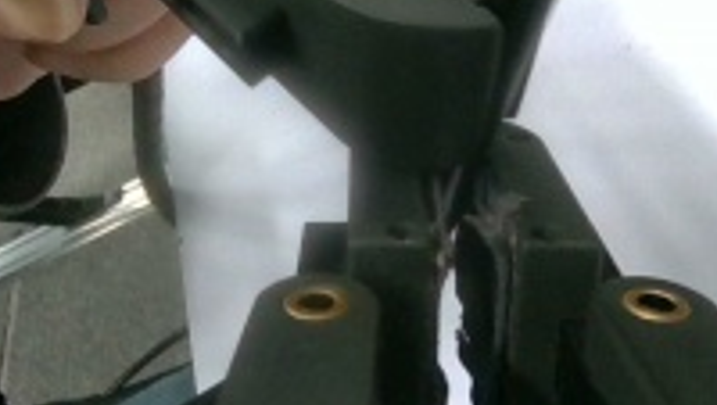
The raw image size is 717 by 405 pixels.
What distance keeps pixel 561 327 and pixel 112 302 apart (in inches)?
51.05

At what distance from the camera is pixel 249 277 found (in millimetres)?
276

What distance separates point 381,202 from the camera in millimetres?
86

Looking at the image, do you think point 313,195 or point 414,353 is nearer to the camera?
point 414,353

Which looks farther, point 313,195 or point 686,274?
point 313,195

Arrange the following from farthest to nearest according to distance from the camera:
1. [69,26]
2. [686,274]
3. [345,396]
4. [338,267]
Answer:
[686,274], [69,26], [338,267], [345,396]

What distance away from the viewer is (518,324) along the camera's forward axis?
7.8 centimetres

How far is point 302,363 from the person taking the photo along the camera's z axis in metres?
0.064

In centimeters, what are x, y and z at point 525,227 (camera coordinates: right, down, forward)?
(1.7, 0.2, 7.8)

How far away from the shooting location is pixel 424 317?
0.079 meters

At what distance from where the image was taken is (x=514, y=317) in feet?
0.254

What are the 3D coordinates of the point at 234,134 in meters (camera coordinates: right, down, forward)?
(-0.053, -0.029, 0.331)

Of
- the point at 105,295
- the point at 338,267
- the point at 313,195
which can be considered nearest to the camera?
the point at 338,267

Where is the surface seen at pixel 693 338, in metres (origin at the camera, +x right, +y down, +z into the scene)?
(0.028, 0.011, 0.066)

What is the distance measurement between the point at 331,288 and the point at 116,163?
4.998 feet

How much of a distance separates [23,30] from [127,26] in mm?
25

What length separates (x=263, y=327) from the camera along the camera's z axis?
0.224 feet

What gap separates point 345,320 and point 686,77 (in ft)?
0.700

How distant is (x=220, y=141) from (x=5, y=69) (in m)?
0.141

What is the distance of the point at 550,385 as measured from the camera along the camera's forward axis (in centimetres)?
7.9

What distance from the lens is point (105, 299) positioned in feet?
4.285

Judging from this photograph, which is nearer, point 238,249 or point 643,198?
point 643,198

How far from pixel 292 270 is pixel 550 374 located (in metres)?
0.195
